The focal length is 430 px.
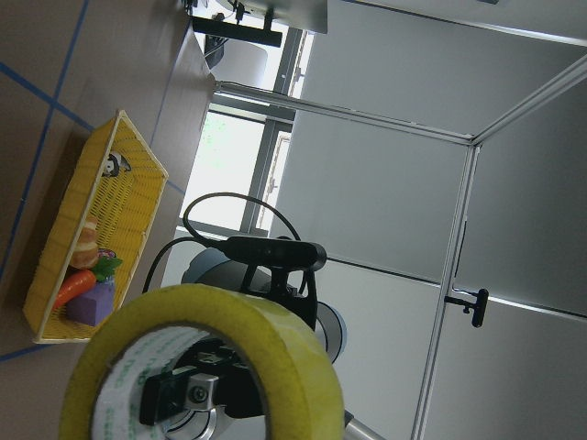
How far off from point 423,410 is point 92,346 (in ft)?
4.78

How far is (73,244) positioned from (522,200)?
6.278ft

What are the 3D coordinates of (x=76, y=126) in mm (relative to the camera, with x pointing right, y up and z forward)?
(-375, 166, 735)

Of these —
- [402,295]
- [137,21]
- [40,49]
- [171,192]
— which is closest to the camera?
[40,49]

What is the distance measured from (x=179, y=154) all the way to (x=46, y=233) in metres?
0.66

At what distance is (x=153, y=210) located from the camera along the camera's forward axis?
0.98 meters

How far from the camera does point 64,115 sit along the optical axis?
0.69 m

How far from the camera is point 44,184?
0.68 m

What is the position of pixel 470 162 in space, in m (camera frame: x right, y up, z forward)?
(0.642, 0.215, 1.549)

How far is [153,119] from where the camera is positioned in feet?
3.49

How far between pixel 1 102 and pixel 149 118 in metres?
0.50

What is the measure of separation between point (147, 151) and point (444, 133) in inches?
44.15

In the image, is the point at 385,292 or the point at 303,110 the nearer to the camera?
the point at 303,110

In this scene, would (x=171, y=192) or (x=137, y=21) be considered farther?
(x=171, y=192)

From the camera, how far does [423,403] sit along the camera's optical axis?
145.8cm

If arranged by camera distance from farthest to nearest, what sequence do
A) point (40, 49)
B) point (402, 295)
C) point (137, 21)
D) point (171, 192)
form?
point (402, 295) > point (171, 192) > point (137, 21) > point (40, 49)

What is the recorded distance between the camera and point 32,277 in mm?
711

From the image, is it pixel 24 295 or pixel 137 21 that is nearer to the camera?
pixel 24 295

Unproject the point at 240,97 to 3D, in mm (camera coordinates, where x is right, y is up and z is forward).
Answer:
(-198, 466, 1596)

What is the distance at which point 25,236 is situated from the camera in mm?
667

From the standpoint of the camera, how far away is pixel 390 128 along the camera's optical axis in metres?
1.59

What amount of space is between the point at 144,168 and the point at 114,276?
0.25 meters

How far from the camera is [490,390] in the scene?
1.90 meters
